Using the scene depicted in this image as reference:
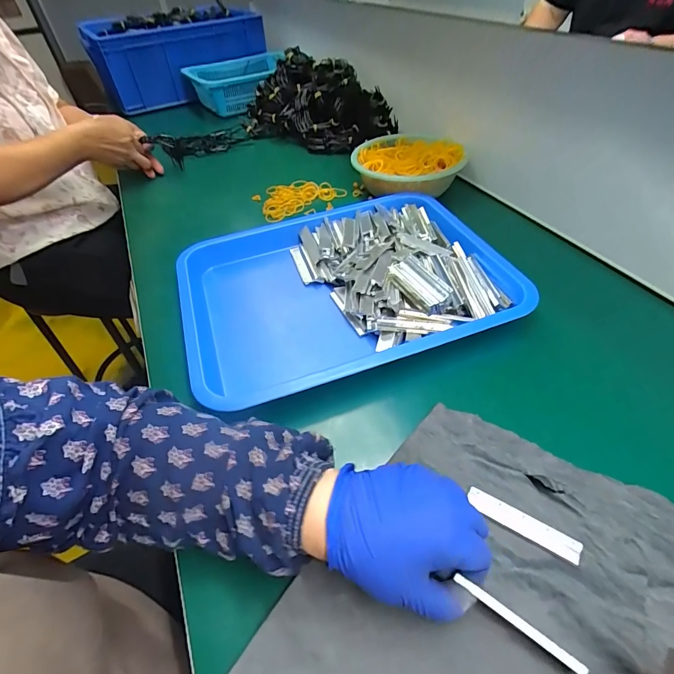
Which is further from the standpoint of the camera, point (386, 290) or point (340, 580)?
point (386, 290)

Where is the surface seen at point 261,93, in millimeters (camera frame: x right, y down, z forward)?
(-192, -618, 984)

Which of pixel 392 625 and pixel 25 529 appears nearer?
pixel 25 529

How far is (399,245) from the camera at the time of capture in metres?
0.522

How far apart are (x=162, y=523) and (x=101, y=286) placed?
65.0 centimetres

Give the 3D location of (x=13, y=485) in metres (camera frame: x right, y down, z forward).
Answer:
(-0.183, 0.084, 0.219)

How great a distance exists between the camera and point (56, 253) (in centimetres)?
78.5

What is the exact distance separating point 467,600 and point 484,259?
1.221ft

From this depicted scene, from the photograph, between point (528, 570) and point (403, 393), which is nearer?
point (528, 570)

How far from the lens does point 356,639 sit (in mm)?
257

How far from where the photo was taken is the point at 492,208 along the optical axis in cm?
64.2

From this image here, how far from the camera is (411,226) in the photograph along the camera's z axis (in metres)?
0.564

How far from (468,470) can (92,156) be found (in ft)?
2.534

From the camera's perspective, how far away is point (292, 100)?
856 millimetres

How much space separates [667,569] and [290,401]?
12.47 inches

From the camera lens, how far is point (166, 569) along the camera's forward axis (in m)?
0.411

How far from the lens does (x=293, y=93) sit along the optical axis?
0.861 meters

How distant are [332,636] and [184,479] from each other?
144 millimetres

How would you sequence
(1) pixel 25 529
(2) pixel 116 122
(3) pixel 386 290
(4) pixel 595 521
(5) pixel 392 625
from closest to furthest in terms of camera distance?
(1) pixel 25 529
(5) pixel 392 625
(4) pixel 595 521
(3) pixel 386 290
(2) pixel 116 122

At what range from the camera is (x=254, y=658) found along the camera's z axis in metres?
0.250

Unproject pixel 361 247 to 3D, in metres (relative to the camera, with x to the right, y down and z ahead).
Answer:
(0.033, -0.119, 0.517)

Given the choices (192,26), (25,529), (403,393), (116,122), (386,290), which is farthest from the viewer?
(192,26)

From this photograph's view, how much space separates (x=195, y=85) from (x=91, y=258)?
0.592 meters
